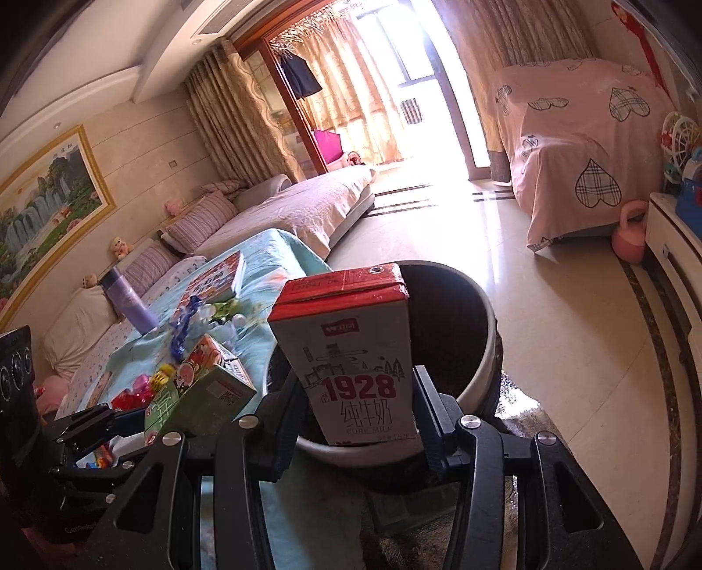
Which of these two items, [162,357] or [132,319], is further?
[132,319]

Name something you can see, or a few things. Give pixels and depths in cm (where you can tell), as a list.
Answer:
- bin (478, 360)
- purple bottle (127, 303): 47.6 cm
- sofa (290, 211): 139.4 cm
- green carton (198, 395): 12.9 cm

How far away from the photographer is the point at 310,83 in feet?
8.128

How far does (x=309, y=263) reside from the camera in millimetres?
815

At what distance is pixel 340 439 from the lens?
0.126 meters

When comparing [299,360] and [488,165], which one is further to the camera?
[488,165]

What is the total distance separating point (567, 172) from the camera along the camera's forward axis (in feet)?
2.133

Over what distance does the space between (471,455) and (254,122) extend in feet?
9.111

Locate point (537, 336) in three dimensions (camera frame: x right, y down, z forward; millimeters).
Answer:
(534, 104, 667)

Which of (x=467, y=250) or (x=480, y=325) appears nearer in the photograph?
(x=480, y=325)

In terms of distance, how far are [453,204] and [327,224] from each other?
838mm

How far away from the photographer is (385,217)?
1843 mm

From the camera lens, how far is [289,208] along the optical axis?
1419 mm

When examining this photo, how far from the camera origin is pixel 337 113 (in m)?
3.035

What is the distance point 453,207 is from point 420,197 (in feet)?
1.386

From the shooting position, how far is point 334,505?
182 millimetres

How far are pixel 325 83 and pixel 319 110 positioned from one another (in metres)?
0.431

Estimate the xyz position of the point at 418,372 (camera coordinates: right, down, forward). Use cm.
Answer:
(2.5, 2.9, 10.6)
